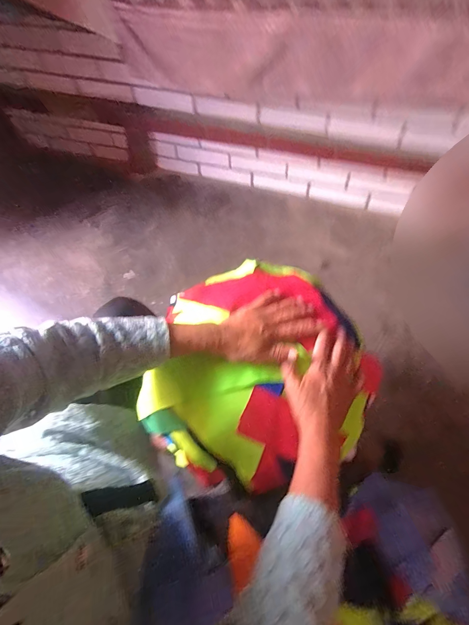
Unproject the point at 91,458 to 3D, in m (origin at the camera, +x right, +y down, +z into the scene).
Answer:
(-0.215, 0.219, 0.433)

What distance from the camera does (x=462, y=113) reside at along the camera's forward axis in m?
0.825

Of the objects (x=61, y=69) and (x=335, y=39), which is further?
(x=61, y=69)

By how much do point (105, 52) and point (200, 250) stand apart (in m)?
0.702

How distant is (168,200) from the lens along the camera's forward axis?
46.90 inches

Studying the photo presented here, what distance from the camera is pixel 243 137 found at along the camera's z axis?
1055 millimetres

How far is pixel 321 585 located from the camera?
10.22 inches

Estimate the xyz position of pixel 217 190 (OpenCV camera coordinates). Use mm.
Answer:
(-73, -511, 1210)

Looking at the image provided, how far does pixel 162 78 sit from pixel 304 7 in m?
0.497

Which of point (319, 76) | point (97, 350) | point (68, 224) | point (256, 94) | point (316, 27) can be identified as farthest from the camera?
point (68, 224)

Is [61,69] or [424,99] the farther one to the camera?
[61,69]

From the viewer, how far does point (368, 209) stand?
3.688 feet

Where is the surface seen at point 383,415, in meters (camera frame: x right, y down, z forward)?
(0.433, 0.300, 0.839)

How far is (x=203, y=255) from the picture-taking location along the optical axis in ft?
3.689

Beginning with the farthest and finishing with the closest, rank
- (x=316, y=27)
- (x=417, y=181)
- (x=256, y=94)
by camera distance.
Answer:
(x=417, y=181), (x=256, y=94), (x=316, y=27)

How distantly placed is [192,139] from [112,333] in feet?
3.352

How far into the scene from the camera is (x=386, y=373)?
85.7 cm

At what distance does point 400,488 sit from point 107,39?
5.053 feet

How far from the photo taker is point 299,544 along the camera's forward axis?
10.93 inches

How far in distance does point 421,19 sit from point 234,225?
737 mm

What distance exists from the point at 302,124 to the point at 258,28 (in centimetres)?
31.1

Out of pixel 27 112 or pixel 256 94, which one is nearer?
pixel 256 94

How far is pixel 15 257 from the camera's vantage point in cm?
111.6
